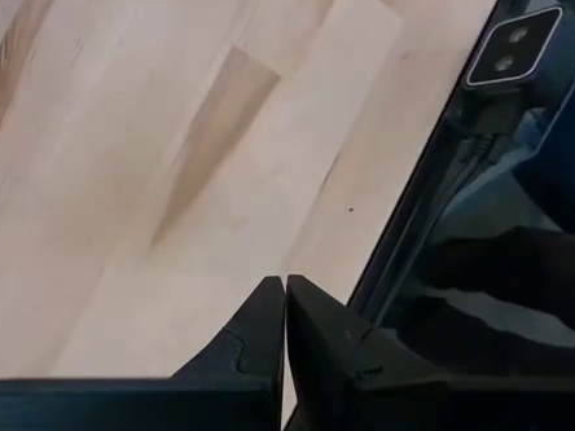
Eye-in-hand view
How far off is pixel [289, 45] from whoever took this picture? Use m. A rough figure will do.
Around 0.23 meters.
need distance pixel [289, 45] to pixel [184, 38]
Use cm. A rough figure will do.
My estimate is 6 centimeters.
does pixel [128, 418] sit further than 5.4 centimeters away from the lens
No.
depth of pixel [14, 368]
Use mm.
It's about 199 millimeters away.
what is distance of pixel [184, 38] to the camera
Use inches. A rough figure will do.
8 inches or so.
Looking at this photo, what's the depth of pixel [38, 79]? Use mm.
I'd say 191 millimeters.
